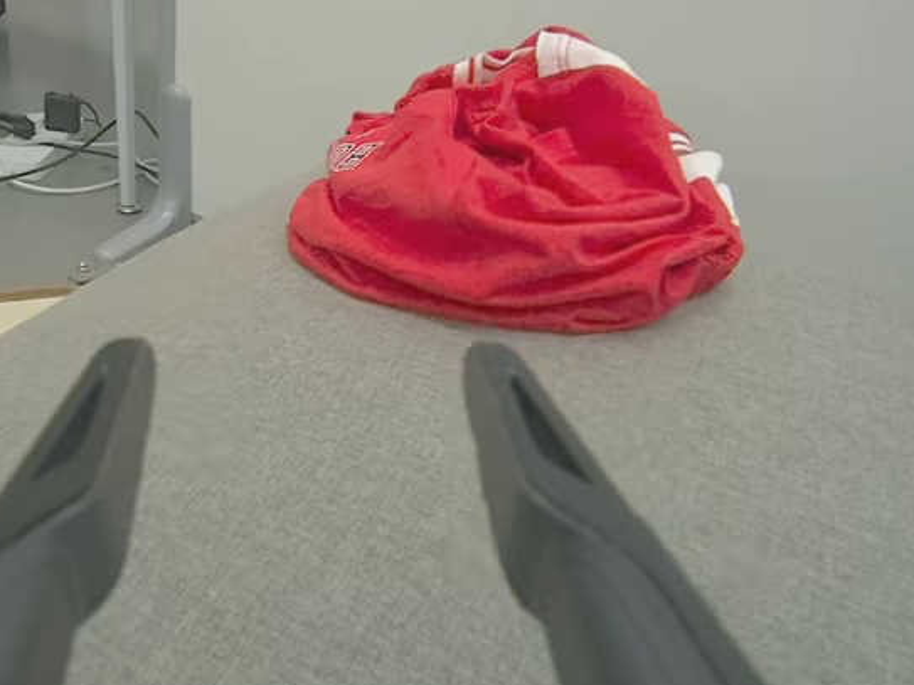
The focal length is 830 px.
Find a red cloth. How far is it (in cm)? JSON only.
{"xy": [505, 209], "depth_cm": 33.7}
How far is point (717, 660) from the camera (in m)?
0.07
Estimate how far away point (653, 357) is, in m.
0.34
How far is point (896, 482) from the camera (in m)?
0.28
